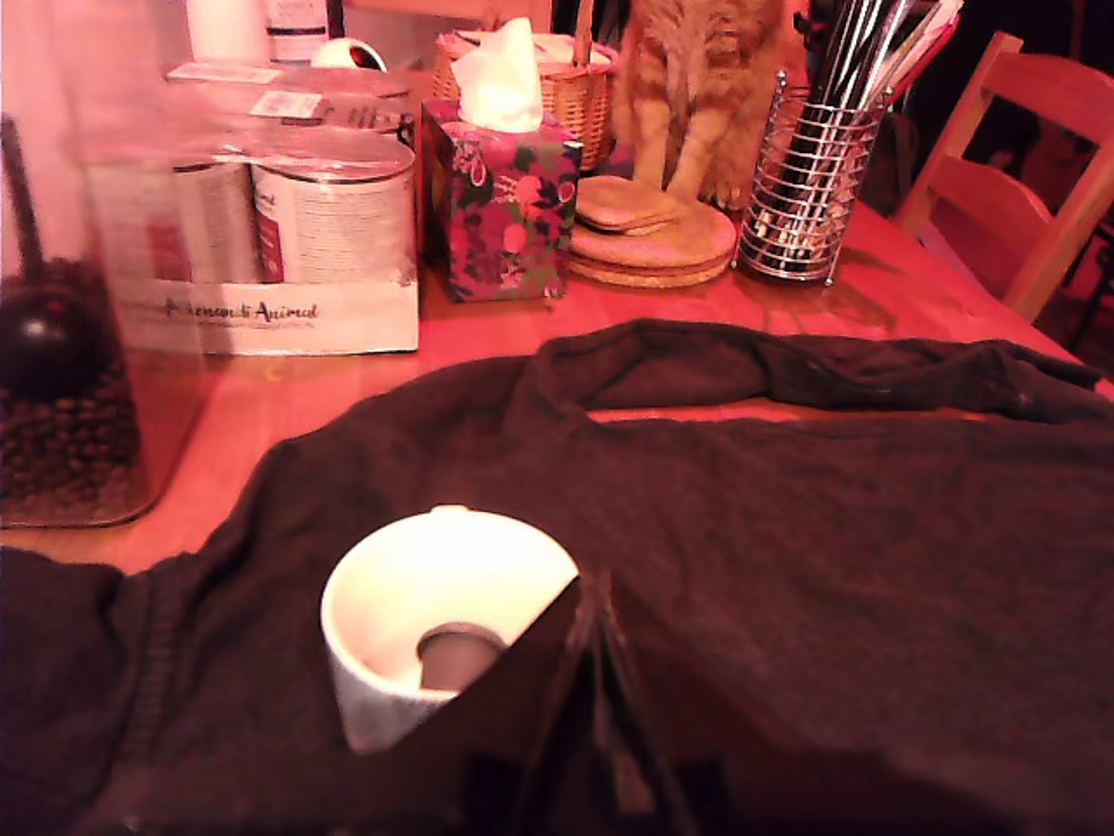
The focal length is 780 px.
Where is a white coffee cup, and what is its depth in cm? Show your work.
Location: (449, 565)
Edge pixels: (335, 685), (515, 519)
Span in pixels = sqrt((515 - 335)^2 + (685 - 519)^2) = 245 px
Physical span ≈ 8.2 cm
Depth = focal length * physical span / span in pixels = 780 * 8.2 / 245 = 26.1 cm
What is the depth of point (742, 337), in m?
0.532
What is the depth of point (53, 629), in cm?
27.0
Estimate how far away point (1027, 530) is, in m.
0.427
